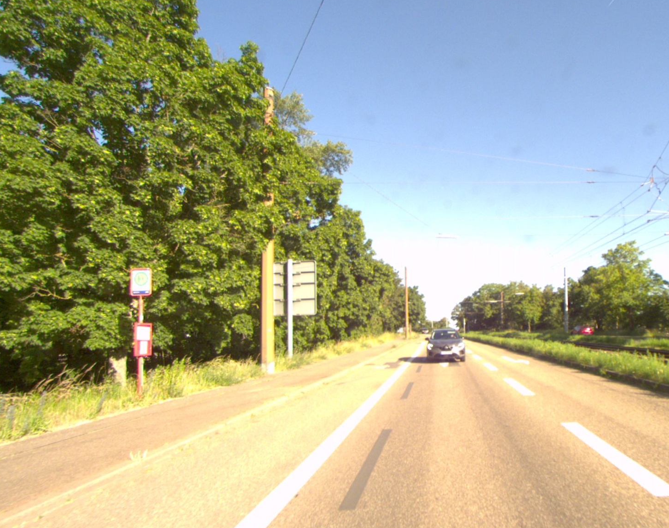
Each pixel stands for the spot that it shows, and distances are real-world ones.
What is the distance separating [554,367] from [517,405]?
7.83m

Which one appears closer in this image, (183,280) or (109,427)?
(109,427)

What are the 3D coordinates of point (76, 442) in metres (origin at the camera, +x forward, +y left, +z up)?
(7.49, 3.95, -2.88)

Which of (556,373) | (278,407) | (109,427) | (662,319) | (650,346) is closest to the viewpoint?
(109,427)

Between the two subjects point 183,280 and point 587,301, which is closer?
point 183,280

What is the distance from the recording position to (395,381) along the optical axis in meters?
13.4

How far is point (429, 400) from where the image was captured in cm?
923

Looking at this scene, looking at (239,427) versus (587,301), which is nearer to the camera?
(239,427)

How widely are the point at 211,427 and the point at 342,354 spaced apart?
764 inches

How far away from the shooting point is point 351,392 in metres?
11.6

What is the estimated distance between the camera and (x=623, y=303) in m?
49.9

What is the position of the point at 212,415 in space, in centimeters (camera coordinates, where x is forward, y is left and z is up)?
(904, 238, -313)

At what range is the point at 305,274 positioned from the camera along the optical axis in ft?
68.3

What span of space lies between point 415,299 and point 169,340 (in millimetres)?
58037

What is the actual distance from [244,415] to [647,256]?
59875 millimetres

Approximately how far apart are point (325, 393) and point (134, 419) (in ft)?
14.5

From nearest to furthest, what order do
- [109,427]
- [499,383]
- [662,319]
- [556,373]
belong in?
[109,427] < [499,383] < [556,373] < [662,319]

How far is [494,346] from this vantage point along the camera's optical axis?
30.3 metres

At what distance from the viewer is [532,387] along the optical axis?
975 cm

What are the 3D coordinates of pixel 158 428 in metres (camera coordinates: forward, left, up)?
(8.13, 3.02, -2.99)

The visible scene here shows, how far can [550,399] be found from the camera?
8082mm

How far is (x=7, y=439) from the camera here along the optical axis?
7.37 meters

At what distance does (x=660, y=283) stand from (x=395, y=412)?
192ft
